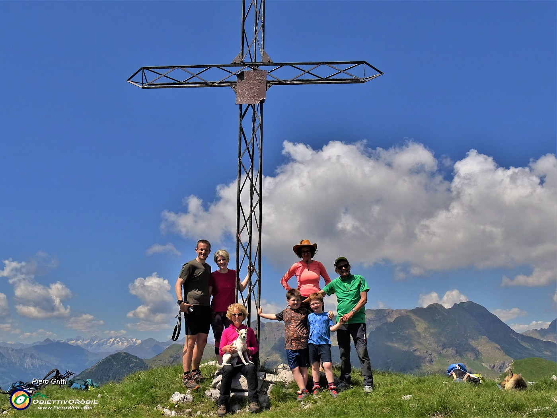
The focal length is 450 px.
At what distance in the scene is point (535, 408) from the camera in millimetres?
7777

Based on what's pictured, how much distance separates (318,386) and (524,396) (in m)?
3.83

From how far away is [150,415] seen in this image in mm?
9008

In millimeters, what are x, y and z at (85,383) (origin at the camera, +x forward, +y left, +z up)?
(11039, 4751, -4290)

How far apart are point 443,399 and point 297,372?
2.80m

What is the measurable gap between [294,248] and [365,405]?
3.59m

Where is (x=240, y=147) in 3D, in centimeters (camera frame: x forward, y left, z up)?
(1139, 98, 155)

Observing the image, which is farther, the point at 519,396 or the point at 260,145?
the point at 260,145

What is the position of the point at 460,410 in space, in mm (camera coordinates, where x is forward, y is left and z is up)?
(7672, -3118, -3445)

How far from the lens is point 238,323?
9.19 meters

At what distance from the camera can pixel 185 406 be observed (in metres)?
9.20

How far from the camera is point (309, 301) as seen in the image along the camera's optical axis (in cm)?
948

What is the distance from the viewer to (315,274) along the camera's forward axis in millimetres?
9828

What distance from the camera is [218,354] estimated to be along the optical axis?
10.1m

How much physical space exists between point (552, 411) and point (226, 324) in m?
6.28

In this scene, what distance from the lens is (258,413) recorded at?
28.2 feet

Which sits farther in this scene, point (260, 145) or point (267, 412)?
point (260, 145)

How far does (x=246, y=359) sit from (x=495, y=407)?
180 inches

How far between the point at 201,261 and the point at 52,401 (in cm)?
450

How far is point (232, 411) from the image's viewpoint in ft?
29.7

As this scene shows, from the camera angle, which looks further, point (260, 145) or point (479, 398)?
point (260, 145)
